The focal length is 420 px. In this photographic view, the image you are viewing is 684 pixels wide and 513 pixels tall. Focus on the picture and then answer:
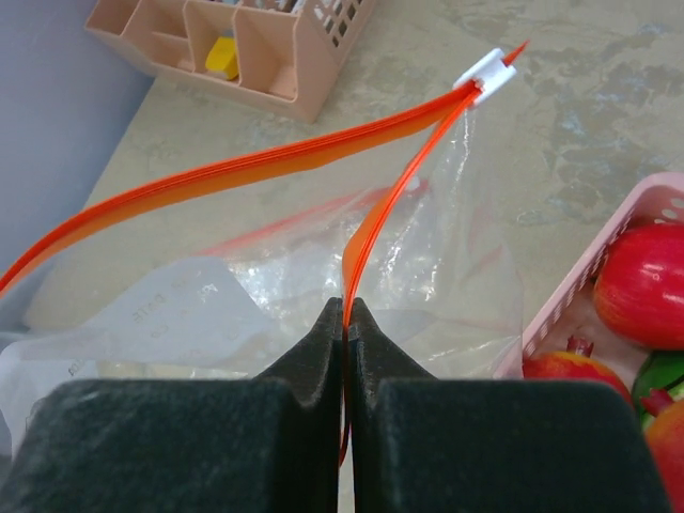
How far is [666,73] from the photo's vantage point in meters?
0.334

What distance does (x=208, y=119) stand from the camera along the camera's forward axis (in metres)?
0.523

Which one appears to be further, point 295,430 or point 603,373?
point 603,373

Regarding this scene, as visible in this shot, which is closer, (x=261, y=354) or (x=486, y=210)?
(x=486, y=210)

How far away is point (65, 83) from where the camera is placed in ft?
1.765

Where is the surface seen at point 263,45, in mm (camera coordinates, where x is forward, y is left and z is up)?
(457, 94, 238)

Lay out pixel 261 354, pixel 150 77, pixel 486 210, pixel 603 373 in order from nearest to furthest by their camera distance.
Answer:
pixel 603 373, pixel 486 210, pixel 261 354, pixel 150 77

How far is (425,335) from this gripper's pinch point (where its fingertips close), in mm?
207

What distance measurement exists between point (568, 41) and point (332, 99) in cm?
23.1

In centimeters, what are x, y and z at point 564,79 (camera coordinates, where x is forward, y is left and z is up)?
(36.5, -19.0, 16.0)

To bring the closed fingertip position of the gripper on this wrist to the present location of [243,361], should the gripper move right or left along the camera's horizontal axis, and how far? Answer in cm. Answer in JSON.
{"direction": "left", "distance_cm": 10.3}

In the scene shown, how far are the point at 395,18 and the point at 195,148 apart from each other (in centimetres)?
28.0

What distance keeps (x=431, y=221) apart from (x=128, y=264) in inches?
14.94

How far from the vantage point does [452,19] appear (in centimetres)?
42.3

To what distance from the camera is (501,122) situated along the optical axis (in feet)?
1.237

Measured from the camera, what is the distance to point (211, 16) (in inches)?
18.16

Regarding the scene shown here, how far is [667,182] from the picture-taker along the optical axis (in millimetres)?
243

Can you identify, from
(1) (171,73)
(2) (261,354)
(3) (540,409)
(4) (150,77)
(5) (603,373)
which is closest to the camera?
(3) (540,409)

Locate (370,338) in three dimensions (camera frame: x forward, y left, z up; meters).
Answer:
(0.103, -0.005, -0.019)

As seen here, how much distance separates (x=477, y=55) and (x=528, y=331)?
11.27 inches

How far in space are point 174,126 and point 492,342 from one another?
0.470 meters

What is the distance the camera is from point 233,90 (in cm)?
47.5

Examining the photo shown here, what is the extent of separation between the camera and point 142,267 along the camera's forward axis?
0.509m

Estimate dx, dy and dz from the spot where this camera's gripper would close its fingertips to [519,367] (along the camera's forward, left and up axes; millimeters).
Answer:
(116, -110, -51)

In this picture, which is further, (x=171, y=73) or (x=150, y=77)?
(x=150, y=77)

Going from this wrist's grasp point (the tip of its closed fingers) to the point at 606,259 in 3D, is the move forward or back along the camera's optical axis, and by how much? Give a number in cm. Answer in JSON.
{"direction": "forward", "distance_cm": 11.6}
